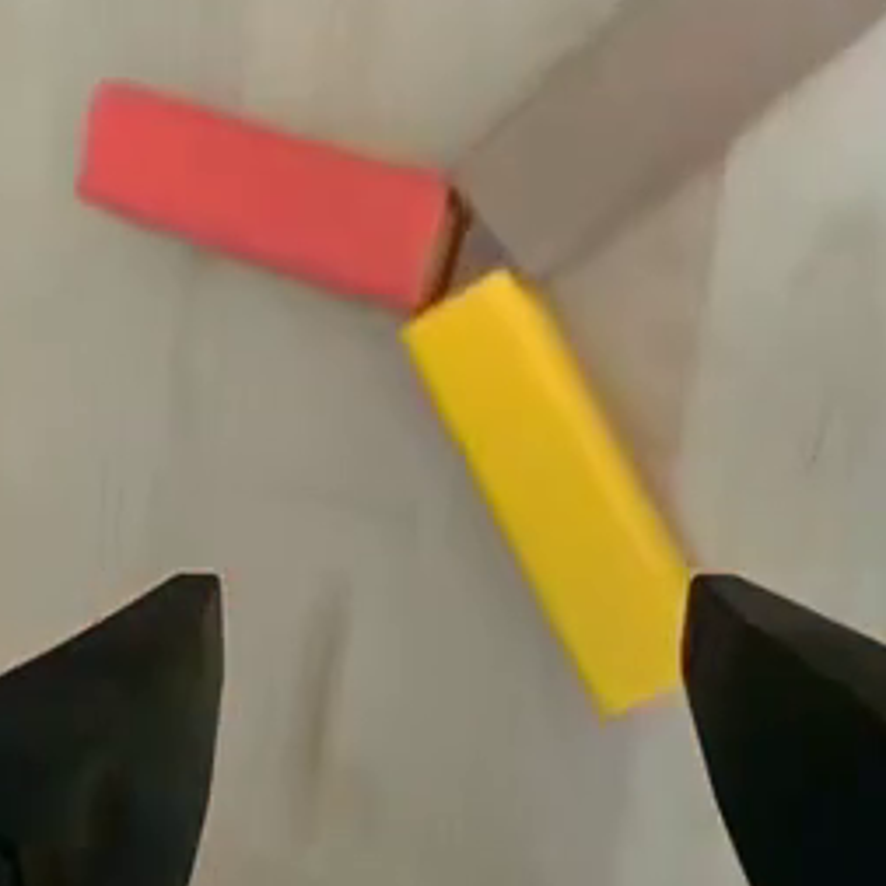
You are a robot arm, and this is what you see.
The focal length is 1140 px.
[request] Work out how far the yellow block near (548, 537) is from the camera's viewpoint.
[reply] 187 mm.
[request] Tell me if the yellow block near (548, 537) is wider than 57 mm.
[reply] No.
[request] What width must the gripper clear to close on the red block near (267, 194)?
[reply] 24 mm.
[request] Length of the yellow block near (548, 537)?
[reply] 74 mm.
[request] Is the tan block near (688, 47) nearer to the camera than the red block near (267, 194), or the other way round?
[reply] The tan block.
